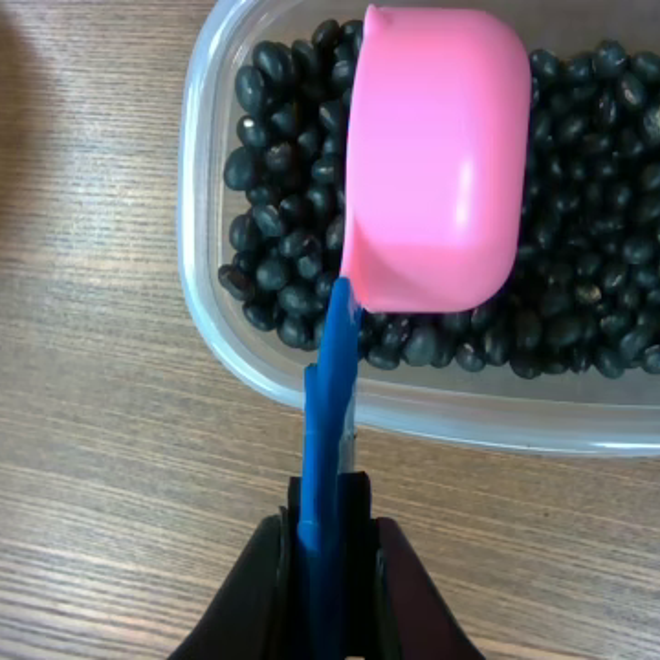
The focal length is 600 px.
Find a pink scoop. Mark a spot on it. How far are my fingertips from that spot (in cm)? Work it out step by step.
Where the fingertips would meet: pixel (331, 547), depth ≈ 9.5 cm
Pink scoop: pixel (442, 74), depth ≈ 12.5 cm
Ahead = object depth - fingertip depth = 12.5 - 9.5 = 3.0 cm
Right of the fingertips ≈ 2.3 cm
Down from the fingertips ≈ -8.9 cm
Distance = √(ahead² + right² + down²) = √(3.0² + 2.3² + (-8.9)²) = 9.7 cm
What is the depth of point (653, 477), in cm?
20.6
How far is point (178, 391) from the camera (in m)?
0.238
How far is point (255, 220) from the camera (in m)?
0.155
